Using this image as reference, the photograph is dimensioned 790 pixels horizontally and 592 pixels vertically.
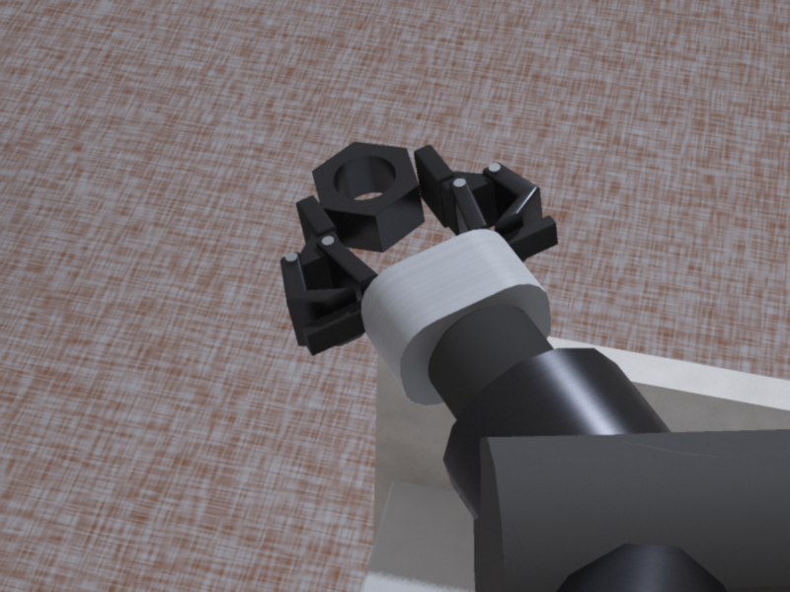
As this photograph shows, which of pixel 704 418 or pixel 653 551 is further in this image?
pixel 704 418

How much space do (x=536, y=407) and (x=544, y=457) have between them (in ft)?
0.105

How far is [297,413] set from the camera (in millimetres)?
1794

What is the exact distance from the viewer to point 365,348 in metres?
1.861

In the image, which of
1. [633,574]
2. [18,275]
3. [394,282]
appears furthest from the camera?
[18,275]

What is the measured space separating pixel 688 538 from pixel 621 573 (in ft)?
0.086

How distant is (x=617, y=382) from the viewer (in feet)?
1.768

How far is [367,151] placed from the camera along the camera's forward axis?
653 millimetres

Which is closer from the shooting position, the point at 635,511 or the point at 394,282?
the point at 635,511

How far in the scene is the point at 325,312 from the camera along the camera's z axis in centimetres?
60.3

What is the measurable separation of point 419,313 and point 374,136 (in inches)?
61.01

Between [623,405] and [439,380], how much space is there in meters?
0.074

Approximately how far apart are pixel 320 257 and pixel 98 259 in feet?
4.503

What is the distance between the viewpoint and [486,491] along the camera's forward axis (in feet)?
1.692

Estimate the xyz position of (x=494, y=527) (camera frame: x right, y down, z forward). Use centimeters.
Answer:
(3.0, 6.9, 49.6)

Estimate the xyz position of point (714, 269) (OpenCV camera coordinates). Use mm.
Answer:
(377, -31, 1960)

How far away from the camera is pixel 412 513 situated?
0.933 m

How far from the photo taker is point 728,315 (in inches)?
75.20

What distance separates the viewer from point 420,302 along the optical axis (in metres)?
0.579

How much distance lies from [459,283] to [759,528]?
0.150m

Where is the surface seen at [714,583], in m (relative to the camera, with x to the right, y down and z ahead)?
(0.091, 0.082, 0.472)

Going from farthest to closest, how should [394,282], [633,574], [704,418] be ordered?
[704,418], [394,282], [633,574]

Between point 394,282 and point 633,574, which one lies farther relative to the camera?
point 394,282
